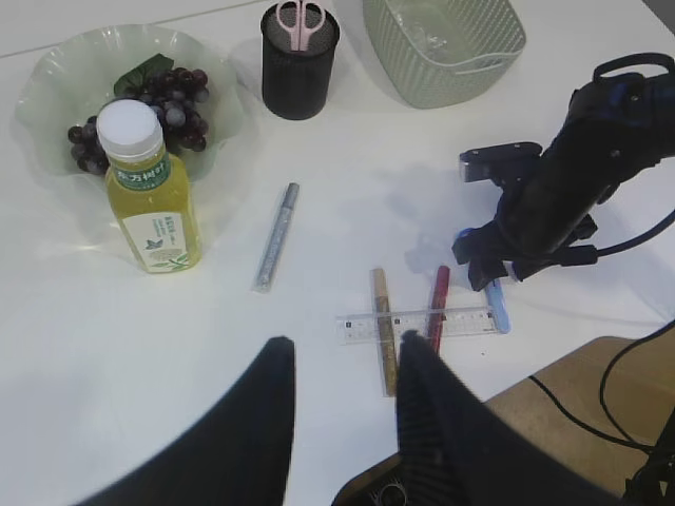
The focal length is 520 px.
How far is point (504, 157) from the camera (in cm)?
43.8
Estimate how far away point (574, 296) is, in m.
0.577
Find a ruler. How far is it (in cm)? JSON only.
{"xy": [357, 329], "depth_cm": 52.0}
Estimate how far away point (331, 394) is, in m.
0.492
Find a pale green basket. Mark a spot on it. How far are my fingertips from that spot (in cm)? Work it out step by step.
Where the fingertips would meet: pixel (347, 372), depth ≈ 12.0 cm
Pale green basket: pixel (483, 32), depth ≈ 68.6 cm
Ahead = object depth - fingertip depth = 68.6 - 12.0 = 56.6 cm
Right of the fingertips ≈ 18.9 cm
Down from the fingertips ≈ -30.0 cm
Total distance = sqrt(ahead^2 + right^2 + down^2) = sqrt(56.6^2 + 18.9^2 + (-30.0)^2) = 66.8 cm
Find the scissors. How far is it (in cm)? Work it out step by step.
Pixel: (301, 32)
Edge pixels: (281, 25), (322, 25)
Span in the image = 322 - 281 = 41 px
Physical span ≈ 4.5 cm
Distance = focal length * physical span / span in the image = 520 * 4.5 / 41 = 57.1 cm
